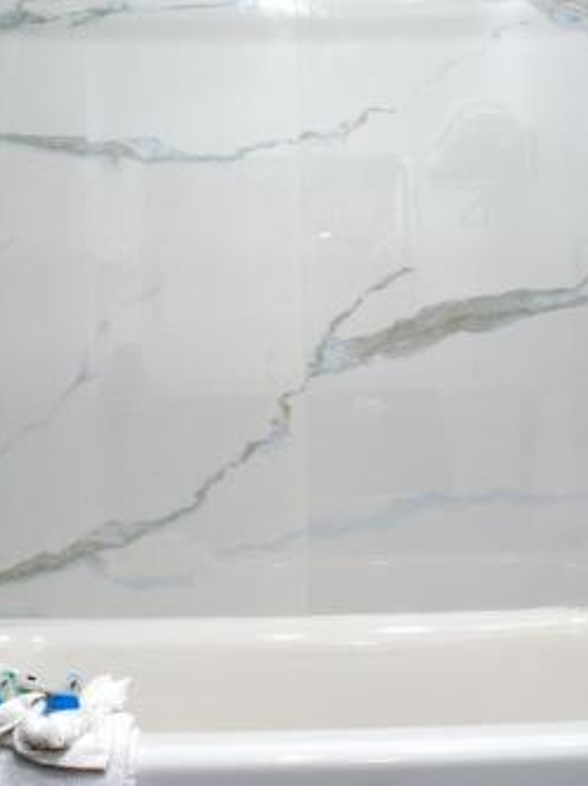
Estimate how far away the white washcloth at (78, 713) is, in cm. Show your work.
Edges: (26, 747), (126, 678)
Physical span ≈ 11.7 cm
Span in the image = √((126 - 26)² + (747 - 678)²) = 121 px
Focal length ≈ 900 px
Distance = focal length · physical span / span in the image = 900 · 11.7 / 121 = 87.0 cm
